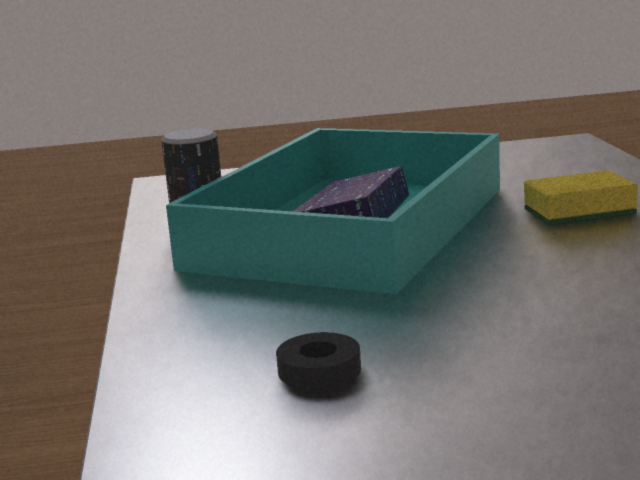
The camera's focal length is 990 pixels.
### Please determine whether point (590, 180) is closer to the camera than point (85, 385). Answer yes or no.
yes

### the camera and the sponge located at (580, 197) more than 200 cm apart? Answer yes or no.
no

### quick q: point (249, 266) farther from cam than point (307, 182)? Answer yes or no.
no

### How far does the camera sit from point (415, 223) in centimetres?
100.4 cm

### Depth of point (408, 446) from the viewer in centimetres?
69.5 cm

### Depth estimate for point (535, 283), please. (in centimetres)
97.1 cm

